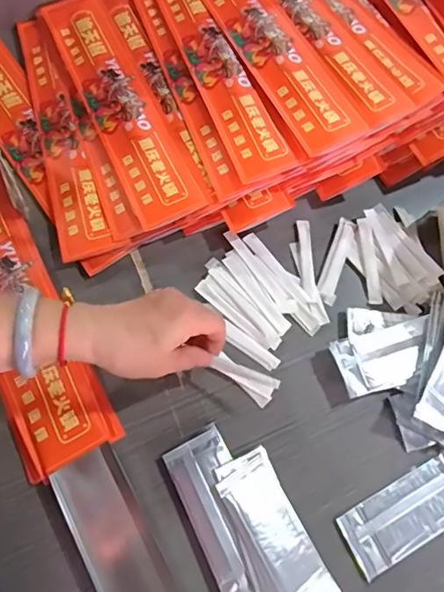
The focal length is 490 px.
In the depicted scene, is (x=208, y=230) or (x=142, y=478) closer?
(x=142, y=478)

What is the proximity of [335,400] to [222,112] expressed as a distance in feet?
1.006

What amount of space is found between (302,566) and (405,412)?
0.512 feet

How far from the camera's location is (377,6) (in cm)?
52.1

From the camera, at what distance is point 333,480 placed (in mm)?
455

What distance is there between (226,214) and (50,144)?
21.3 cm

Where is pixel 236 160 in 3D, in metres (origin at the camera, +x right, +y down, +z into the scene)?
(0.014, -0.138, 0.482)

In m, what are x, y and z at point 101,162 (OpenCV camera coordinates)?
(-0.130, -0.145, 0.511)

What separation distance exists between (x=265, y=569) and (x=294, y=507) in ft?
0.166

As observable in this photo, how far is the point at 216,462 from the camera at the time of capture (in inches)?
17.38

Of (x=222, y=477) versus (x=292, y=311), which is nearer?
(x=222, y=477)

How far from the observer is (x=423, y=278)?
0.501 meters

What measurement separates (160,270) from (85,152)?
15.7 centimetres

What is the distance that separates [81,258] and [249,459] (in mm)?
244

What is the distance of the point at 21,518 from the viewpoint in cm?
43.0

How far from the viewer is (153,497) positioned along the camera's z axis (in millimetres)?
445

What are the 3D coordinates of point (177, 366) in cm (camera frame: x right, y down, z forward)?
(-3.7, 5.6, 41.8)

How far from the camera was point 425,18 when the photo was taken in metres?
0.503

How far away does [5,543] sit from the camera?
1.402ft

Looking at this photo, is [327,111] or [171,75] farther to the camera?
[171,75]

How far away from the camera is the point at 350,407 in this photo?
1.556 feet
